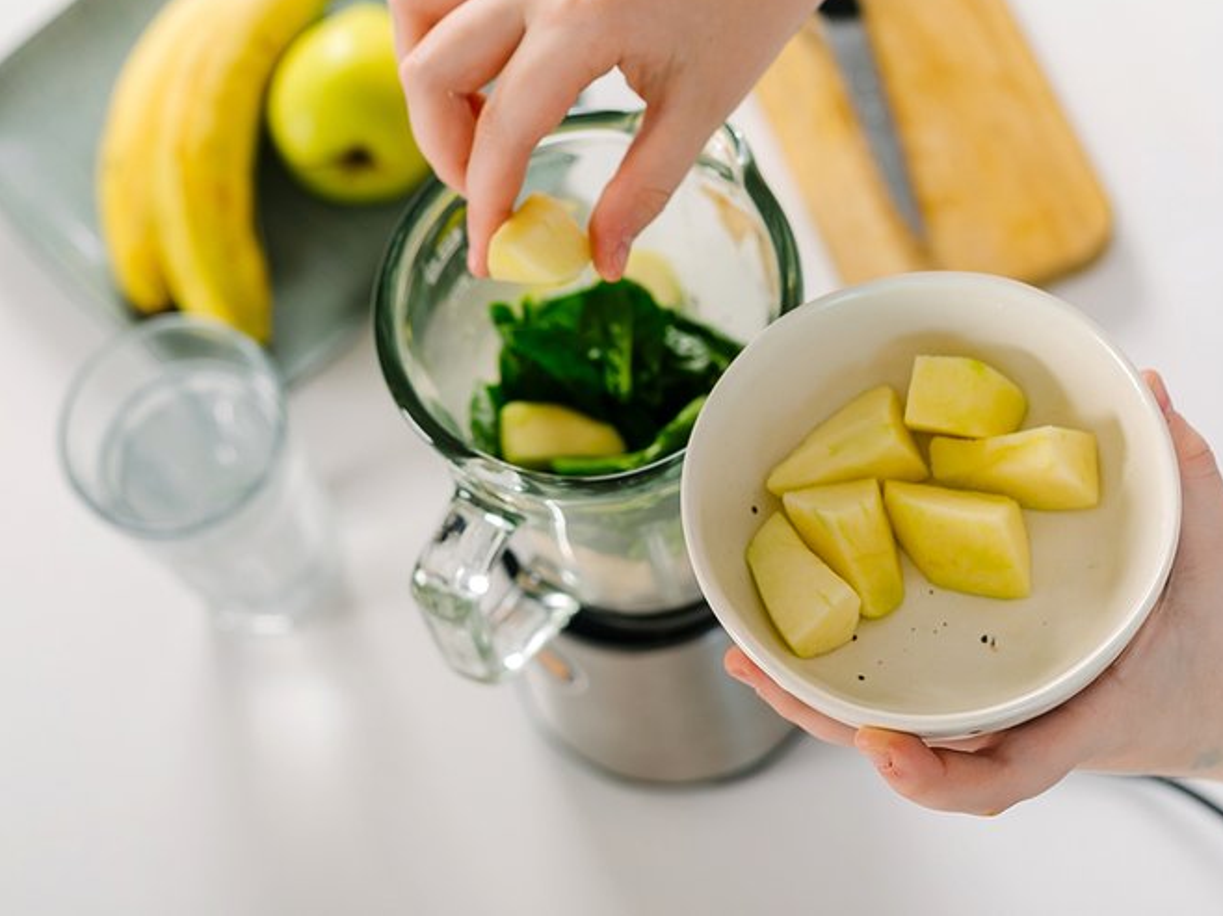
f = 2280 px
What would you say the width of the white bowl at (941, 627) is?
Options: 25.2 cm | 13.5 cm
13.5 cm
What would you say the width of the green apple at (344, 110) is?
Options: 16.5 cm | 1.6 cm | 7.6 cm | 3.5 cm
7.6 cm
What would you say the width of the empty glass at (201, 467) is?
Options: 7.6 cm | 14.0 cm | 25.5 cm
7.6 cm
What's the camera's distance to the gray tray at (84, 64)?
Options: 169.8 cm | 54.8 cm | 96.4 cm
96.4 cm
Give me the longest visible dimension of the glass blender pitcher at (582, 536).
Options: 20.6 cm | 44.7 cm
20.6 cm
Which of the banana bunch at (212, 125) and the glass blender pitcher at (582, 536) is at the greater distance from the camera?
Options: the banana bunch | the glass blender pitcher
the banana bunch
